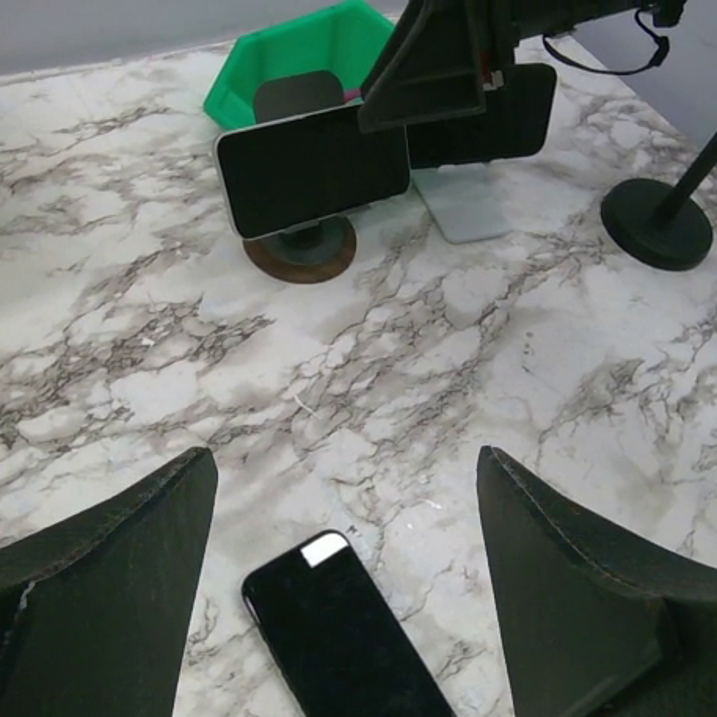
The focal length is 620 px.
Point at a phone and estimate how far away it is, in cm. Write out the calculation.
Pixel: (366, 694)
Edge pixels: (297, 698), (403, 634)
Span in pixels = √((403 - 297)² + (698 - 634)²) = 124 px
Physical span ≈ 6.9 cm
Depth = focal length × physical span / span in pixels = 620 × 6.9 / 124 = 34.5 cm
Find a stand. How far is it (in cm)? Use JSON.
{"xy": [656, 220], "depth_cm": 59.0}
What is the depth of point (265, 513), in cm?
39.0
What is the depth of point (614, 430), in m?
0.475
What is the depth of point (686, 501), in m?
0.455
